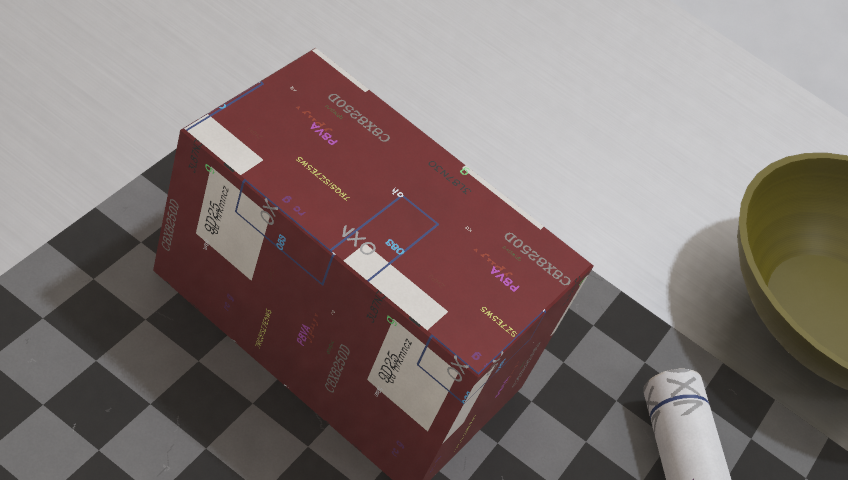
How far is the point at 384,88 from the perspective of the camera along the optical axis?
0.543 meters

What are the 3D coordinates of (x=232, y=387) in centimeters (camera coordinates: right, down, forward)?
(-6.3, 4.8, 43.2)

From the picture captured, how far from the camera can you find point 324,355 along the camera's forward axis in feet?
1.356

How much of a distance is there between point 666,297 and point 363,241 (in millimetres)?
166

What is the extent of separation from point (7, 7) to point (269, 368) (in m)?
0.189

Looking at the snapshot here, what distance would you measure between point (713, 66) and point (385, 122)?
0.795 feet

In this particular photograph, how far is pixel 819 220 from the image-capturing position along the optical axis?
0.544m

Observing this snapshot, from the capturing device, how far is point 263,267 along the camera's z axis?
0.410m

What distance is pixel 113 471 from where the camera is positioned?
0.402 metres

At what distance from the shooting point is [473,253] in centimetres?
40.0

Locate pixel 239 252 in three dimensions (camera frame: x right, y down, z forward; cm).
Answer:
(-5.8, 0.4, 41.4)

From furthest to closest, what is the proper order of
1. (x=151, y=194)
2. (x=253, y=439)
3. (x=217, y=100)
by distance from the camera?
(x=217, y=100)
(x=151, y=194)
(x=253, y=439)

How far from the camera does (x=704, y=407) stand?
1.490ft

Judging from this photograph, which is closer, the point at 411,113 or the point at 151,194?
the point at 151,194

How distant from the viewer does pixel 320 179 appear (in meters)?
0.402

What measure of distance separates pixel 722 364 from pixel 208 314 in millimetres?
193

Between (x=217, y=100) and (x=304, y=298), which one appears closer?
(x=304, y=298)

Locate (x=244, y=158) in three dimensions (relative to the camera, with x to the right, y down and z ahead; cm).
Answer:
(-5.4, -2.5, 39.9)

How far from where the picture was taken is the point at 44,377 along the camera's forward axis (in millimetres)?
415

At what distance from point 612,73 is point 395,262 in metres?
0.235

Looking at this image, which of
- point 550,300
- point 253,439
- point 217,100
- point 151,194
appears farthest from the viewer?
point 217,100

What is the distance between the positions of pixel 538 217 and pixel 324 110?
129mm

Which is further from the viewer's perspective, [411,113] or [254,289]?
[411,113]
